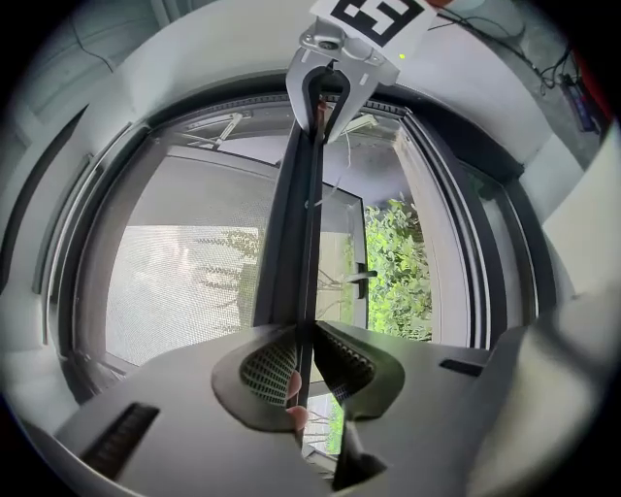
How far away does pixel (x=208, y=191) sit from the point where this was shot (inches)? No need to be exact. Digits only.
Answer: 15
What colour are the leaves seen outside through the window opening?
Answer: The leaves are green.
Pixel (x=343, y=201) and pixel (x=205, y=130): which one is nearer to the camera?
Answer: pixel (x=205, y=130)
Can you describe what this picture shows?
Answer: A fisheye view shows grey gripper jaws lined up along a dark bar in front of a window, with a mesh panel on the left and plants outside.
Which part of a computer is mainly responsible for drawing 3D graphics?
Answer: The graphics processor (GPU)
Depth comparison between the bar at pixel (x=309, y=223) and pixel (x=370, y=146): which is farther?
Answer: pixel (x=370, y=146)
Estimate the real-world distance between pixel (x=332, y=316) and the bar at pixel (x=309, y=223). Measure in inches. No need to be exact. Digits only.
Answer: 15
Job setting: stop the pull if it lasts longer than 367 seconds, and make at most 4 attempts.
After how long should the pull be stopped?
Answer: 367 seconds
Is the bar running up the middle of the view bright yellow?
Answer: No, it is dark, nearly black.
